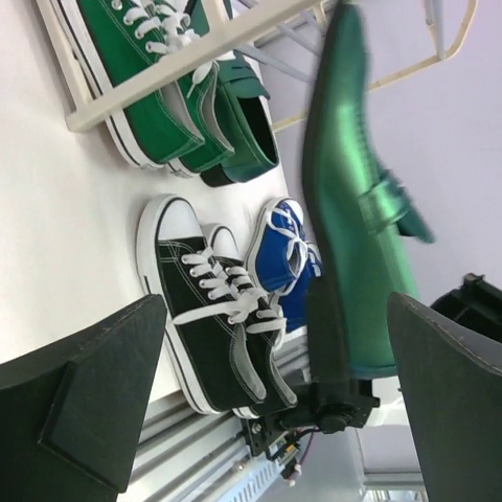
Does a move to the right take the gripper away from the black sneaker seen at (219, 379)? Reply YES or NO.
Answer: YES.
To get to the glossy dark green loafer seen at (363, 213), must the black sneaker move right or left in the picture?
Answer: Right.
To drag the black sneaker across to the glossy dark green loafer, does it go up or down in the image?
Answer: Up.
